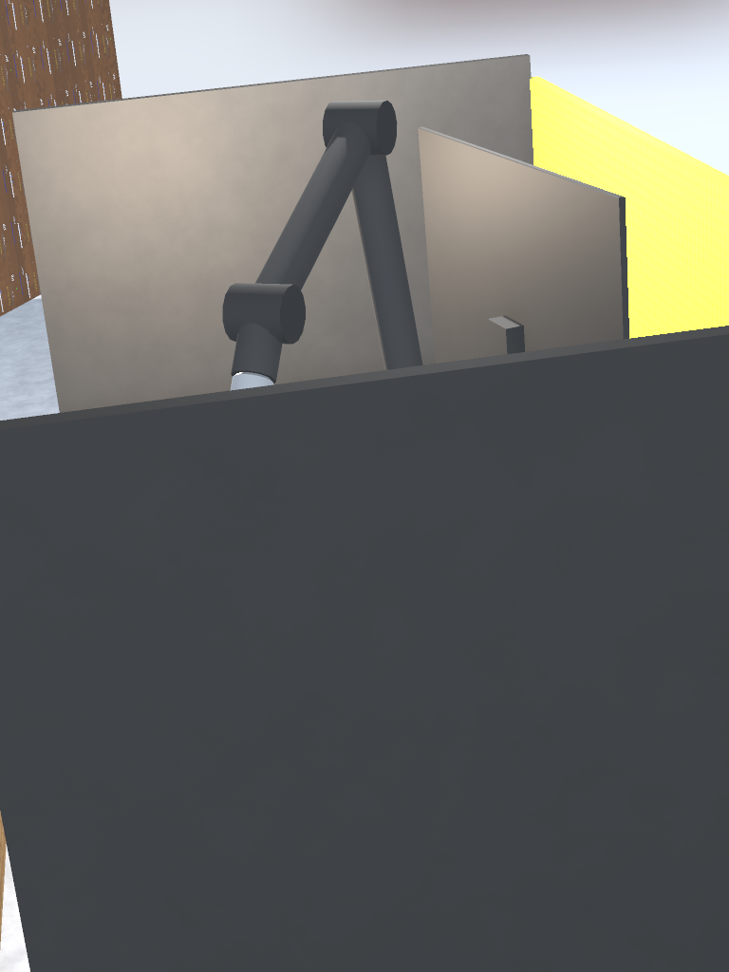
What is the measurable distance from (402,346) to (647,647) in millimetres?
860

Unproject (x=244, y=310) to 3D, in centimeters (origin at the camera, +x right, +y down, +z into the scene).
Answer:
(-12.2, -17.7, 176.7)

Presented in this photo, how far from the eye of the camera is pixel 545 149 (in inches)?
111.25

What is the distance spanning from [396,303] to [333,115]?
0.786ft

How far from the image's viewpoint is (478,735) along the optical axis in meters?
1.30

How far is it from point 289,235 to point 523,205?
418 millimetres

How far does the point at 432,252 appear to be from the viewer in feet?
8.05

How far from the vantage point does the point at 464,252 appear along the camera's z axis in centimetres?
234.2

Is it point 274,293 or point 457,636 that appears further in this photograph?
point 274,293

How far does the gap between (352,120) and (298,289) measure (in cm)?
25.9

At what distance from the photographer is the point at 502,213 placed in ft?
7.21

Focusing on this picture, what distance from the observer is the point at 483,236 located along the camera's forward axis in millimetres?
2271

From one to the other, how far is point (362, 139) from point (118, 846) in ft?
3.05

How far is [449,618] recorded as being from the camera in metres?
1.26

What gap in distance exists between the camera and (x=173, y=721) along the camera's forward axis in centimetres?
125.8

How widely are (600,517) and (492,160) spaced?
1.03m

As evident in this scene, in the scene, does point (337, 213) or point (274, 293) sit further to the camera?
point (337, 213)

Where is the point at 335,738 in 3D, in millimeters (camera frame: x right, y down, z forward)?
(-21, 186, 1284)

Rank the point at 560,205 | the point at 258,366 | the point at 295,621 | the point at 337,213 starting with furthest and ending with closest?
the point at 560,205 → the point at 337,213 → the point at 258,366 → the point at 295,621

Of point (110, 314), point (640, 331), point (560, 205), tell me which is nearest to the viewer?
point (560, 205)

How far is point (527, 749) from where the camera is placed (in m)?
1.31

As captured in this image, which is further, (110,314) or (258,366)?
(110,314)

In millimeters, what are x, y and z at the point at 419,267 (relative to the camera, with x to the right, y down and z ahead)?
(92, -369, 2945)
